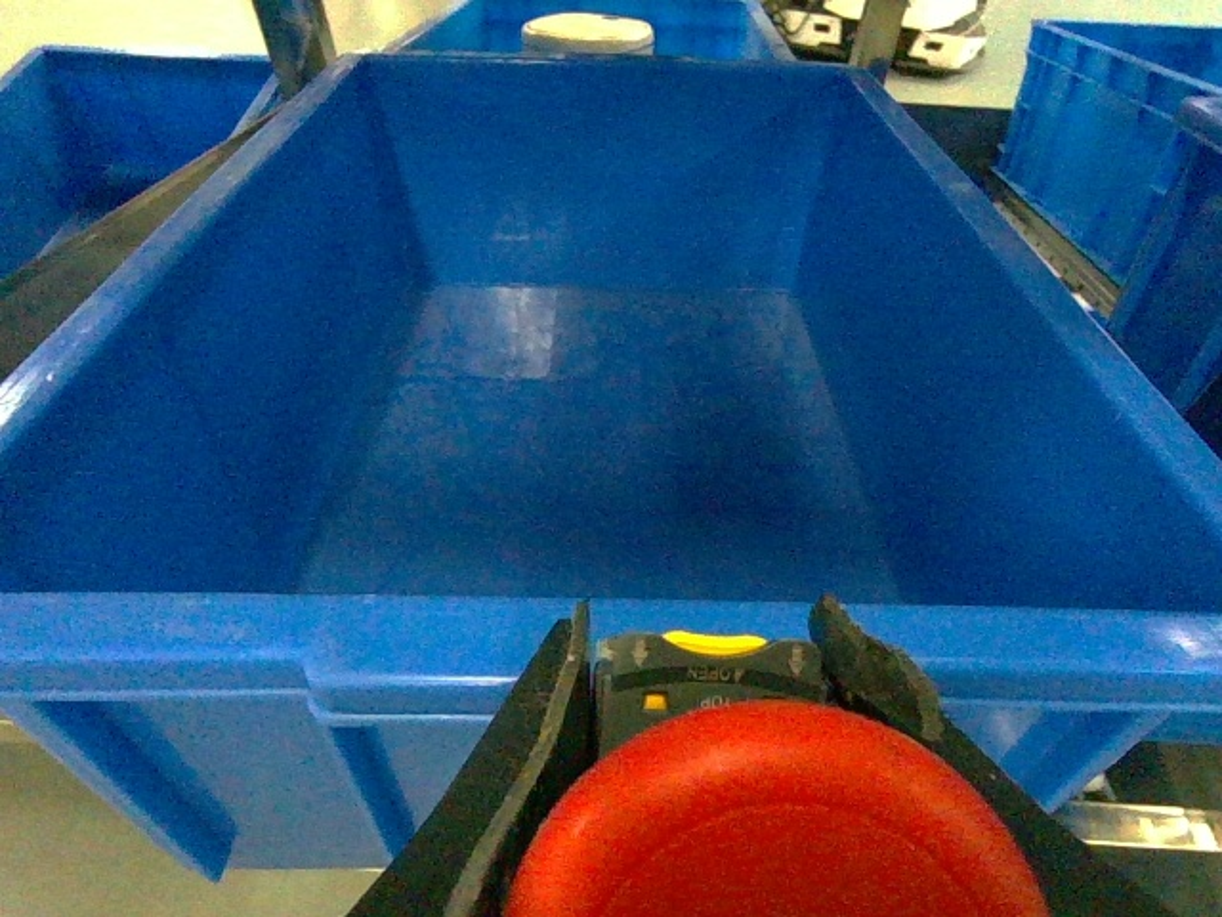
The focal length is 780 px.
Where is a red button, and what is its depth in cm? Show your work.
Location: (760, 807)
Opposite edges: (556, 809), (990, 809)
Size in the image = 990 - 556 = 434 px
Real size: about 3.6 cm
Distance from the camera = focal length * real size / size in the image = 780 * 3.6 / 434 = 6.5 cm
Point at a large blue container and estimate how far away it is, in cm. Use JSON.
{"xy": [506, 339], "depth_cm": 56.9}
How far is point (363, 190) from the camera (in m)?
0.500
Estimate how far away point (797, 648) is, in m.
0.090
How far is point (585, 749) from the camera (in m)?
0.084
